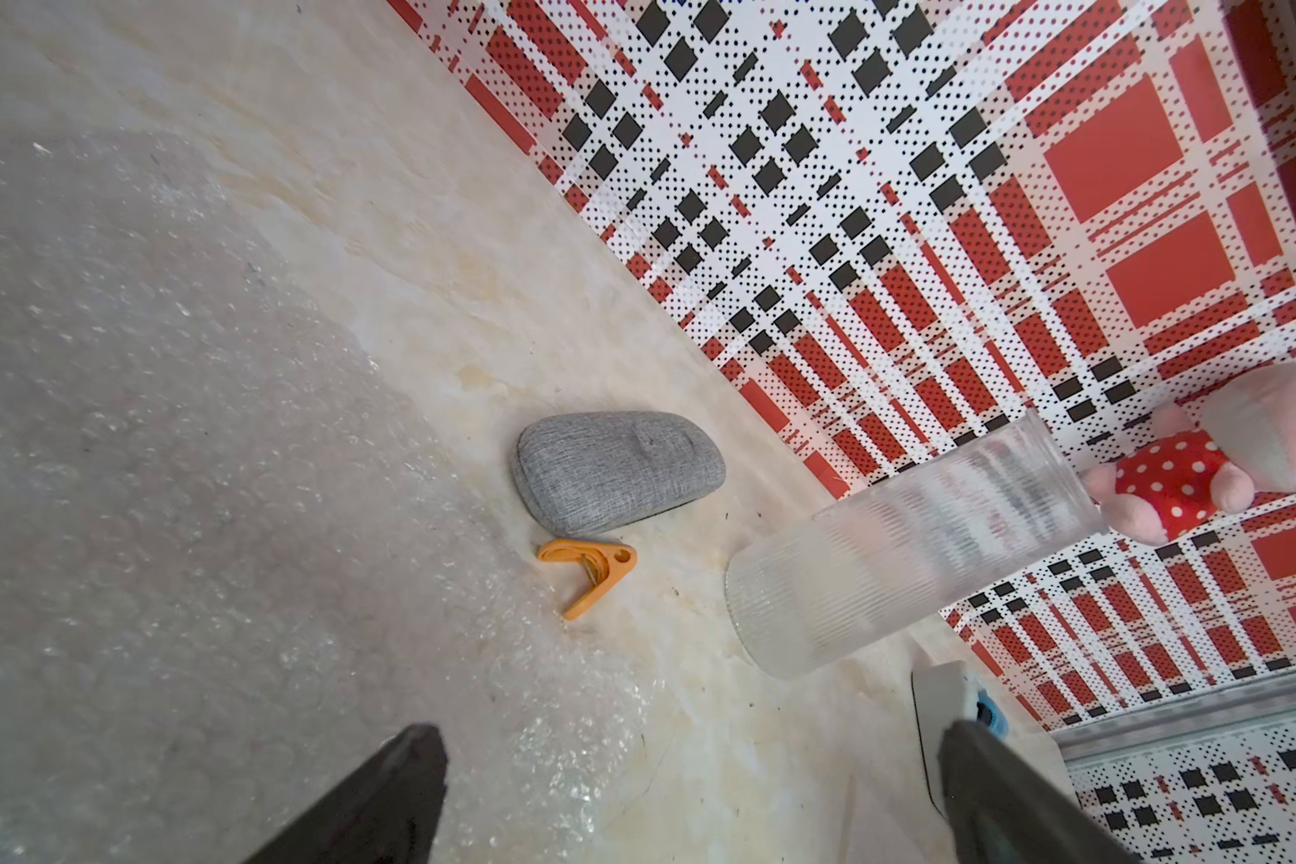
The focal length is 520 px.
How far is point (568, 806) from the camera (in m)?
0.199
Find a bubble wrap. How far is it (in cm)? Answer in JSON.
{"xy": [237, 585], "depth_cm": 16.0}
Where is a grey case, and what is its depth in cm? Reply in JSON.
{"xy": [601, 470], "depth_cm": 25.7}
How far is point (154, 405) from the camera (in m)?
0.167
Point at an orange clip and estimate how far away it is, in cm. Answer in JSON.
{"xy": [607, 560], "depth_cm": 26.1}
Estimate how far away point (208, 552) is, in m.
0.158
